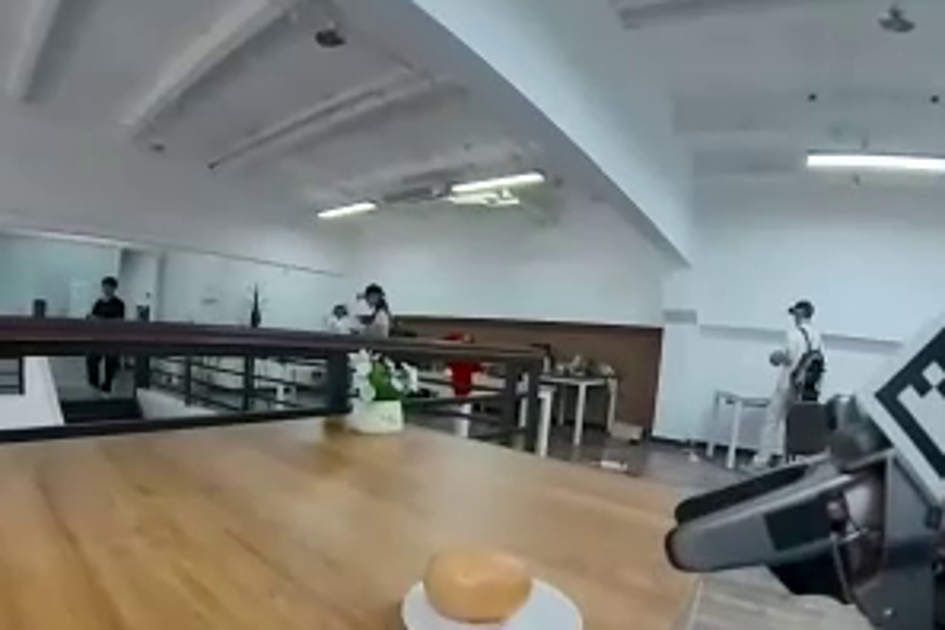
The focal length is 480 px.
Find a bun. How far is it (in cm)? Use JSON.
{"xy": [472, 583], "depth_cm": 36.5}
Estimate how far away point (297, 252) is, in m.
6.547
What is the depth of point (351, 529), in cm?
55.8
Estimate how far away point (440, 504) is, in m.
0.683
